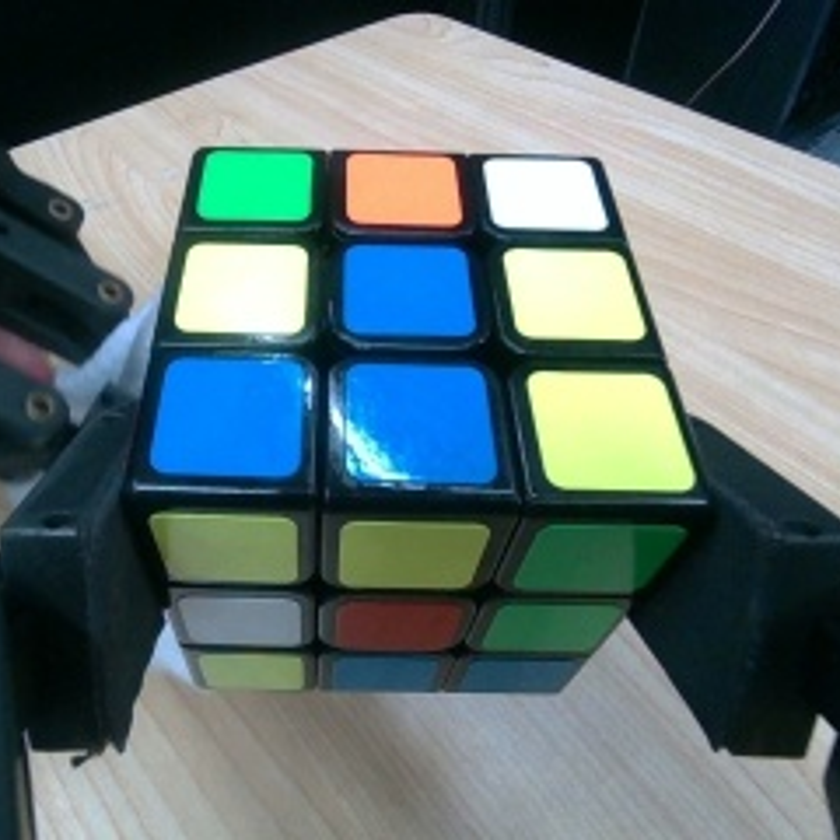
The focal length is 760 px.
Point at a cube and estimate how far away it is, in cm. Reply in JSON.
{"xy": [414, 435], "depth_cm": 6.6}
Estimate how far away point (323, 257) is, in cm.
8.0
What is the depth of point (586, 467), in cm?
6.4
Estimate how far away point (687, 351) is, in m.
0.263
